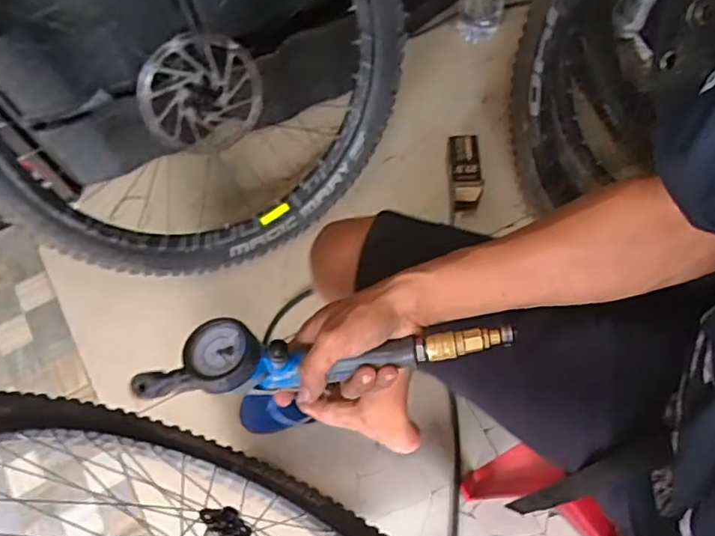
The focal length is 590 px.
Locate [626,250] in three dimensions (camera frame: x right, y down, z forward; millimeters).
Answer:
(204, -10, 455)

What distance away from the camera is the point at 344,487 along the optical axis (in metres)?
0.97

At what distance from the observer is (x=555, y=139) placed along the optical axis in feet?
3.80

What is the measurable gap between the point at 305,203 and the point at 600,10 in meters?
0.64

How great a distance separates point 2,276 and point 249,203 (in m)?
0.51

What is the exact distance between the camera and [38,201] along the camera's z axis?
91.4 centimetres

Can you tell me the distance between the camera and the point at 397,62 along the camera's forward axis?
42.07 inches

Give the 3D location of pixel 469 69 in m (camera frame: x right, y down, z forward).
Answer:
(0.234, -0.404, 1.318)

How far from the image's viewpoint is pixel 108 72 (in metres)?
1.05

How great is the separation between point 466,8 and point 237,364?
1.06 m

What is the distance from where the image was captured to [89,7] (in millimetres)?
921

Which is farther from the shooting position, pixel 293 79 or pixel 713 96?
pixel 293 79

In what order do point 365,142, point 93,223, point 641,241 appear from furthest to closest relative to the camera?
point 365,142
point 93,223
point 641,241

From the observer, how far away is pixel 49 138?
109.8cm

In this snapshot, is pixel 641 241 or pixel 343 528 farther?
pixel 343 528

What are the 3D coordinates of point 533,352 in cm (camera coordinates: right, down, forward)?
(15.9, 7.9, 53.0)

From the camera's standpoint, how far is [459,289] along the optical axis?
48.7 centimetres

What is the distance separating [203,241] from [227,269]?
0.253 ft

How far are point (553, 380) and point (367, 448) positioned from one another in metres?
0.55

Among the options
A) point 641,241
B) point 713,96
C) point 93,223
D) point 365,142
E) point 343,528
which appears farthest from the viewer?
point 365,142

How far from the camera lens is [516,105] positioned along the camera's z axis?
46.06 inches

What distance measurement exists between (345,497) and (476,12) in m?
1.00

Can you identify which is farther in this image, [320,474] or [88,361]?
[88,361]
